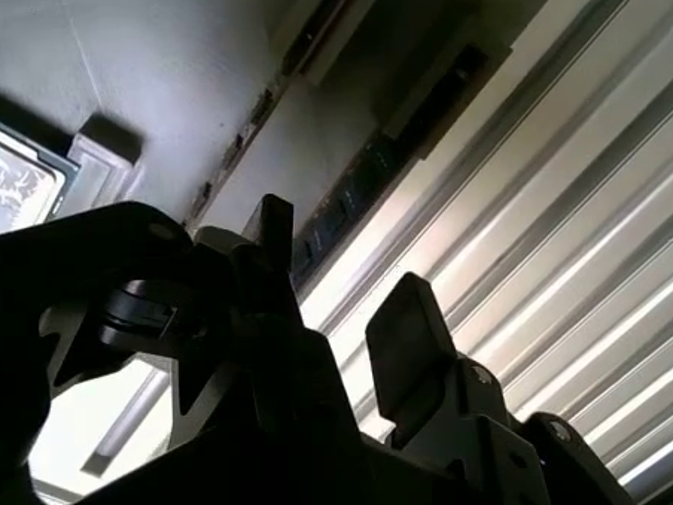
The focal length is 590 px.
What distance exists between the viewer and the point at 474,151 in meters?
0.194

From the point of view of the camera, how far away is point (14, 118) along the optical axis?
0.166m

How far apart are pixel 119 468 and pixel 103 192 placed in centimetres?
13.9

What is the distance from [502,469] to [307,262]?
0.110m

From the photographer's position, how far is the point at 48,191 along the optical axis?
16.6 centimetres

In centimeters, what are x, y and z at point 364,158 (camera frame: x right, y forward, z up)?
(0.8, 18.0, 2.8)

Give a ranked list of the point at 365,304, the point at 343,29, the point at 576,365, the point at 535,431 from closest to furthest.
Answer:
the point at 535,431 → the point at 343,29 → the point at 365,304 → the point at 576,365

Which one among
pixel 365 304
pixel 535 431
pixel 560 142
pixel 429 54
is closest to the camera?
pixel 535 431

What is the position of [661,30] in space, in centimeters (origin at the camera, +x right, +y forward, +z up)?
(9.6, 18.2, 6.6)

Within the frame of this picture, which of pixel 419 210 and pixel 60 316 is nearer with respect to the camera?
pixel 60 316

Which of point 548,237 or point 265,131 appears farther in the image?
point 548,237

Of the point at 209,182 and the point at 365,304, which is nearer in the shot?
the point at 209,182

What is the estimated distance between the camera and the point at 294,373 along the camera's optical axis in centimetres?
8.7

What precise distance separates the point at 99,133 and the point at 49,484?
171mm

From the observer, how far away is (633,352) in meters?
0.245

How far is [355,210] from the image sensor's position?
17.2 centimetres

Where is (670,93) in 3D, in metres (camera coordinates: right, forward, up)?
(0.105, 0.191, 0.050)

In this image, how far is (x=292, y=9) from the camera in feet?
0.481

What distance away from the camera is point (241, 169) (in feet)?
0.594

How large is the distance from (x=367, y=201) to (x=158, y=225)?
73mm

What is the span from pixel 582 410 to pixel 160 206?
0.654 feet

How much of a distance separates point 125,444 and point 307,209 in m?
0.136

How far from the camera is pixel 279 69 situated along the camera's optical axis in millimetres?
166
